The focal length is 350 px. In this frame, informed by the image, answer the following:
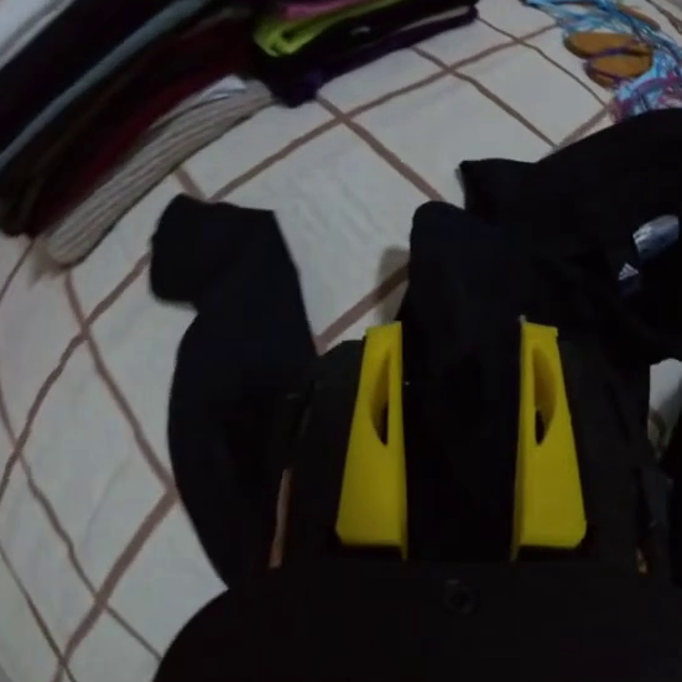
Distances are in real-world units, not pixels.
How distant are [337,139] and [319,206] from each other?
0.118 meters

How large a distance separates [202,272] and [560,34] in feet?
2.963

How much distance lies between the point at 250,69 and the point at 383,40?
231 millimetres

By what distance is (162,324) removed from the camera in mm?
418

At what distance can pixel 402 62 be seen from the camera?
489 mm

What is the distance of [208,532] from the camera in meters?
0.330

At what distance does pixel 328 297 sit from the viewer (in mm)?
396

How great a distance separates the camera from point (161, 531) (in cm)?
36.3

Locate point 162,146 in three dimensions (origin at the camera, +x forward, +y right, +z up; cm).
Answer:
(43.0, -27.1, 26.2)

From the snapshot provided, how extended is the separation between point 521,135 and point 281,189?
0.368 metres

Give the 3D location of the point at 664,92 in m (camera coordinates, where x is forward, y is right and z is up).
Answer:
(0.406, 0.663, 0.573)

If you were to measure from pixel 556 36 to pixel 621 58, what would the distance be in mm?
167

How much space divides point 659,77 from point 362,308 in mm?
885

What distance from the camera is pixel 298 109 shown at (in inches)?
18.72

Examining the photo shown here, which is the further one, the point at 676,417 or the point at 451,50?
the point at 451,50

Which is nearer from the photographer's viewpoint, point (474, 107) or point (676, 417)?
point (676, 417)

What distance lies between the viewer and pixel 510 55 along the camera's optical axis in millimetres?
480

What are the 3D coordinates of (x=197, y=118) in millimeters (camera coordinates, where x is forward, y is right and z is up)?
(431, -228, 307)

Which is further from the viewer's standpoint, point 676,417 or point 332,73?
point 332,73

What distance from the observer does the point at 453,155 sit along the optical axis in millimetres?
426

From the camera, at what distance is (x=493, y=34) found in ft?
1.649
